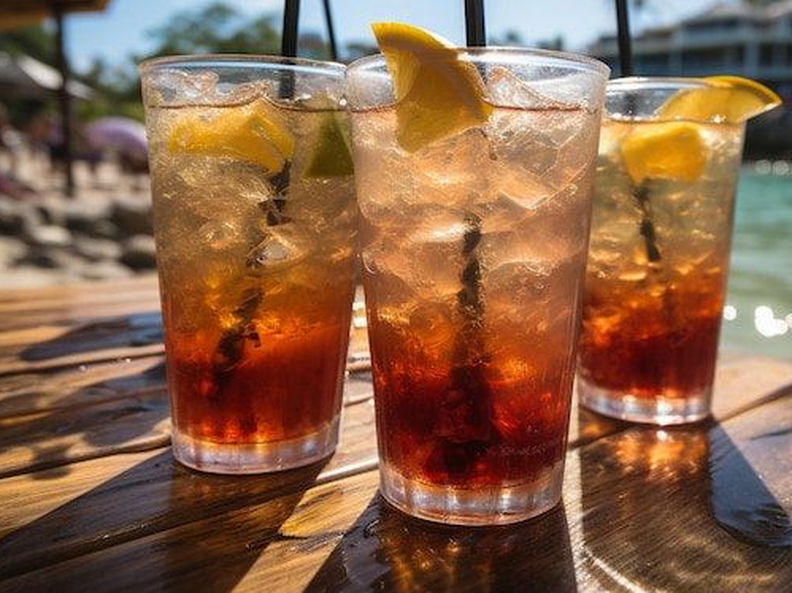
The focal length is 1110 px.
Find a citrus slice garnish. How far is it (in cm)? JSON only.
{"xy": [430, 84], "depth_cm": 33.6}
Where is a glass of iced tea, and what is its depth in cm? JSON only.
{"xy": [472, 267], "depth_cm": 35.3}
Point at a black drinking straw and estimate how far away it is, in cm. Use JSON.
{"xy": [469, 346], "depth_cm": 35.2}
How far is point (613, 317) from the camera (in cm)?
46.1
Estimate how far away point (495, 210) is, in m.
0.353
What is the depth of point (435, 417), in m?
0.353
